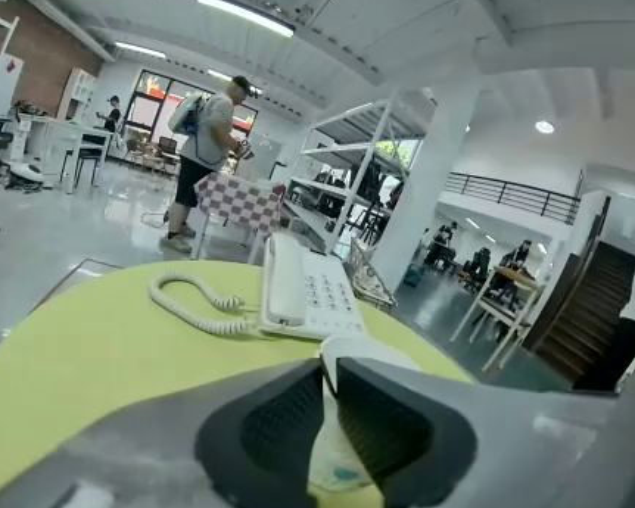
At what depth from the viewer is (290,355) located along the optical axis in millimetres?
237

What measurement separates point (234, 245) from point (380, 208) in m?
1.596

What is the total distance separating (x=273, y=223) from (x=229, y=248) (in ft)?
2.428

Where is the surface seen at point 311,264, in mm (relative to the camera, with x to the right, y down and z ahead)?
(-11, 19, 411)

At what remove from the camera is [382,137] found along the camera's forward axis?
2.139 meters

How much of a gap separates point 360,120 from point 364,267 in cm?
149.6

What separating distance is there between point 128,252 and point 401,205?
7.143 feet

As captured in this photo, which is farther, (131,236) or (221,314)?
(131,236)

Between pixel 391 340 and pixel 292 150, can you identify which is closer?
pixel 391 340

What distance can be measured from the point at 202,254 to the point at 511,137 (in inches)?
224.62

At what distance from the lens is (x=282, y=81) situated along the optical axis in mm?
3294

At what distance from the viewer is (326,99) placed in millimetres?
3636

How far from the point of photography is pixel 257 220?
1.776m

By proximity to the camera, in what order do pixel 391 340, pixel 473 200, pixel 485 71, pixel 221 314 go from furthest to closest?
1. pixel 473 200
2. pixel 485 71
3. pixel 391 340
4. pixel 221 314

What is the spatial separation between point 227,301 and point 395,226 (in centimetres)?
169.1

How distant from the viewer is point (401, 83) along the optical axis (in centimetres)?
202.9

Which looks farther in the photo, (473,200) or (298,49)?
(473,200)

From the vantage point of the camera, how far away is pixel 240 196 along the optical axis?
1666 mm

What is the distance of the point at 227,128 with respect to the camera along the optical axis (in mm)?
1495

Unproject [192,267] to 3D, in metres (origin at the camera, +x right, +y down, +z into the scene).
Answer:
(-0.194, 0.022, 0.320)

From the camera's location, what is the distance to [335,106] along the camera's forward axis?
3.461m

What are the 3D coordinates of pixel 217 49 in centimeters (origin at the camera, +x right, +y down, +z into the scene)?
(-170.7, -342.9, 271.1)

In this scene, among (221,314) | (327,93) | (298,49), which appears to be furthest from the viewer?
(327,93)
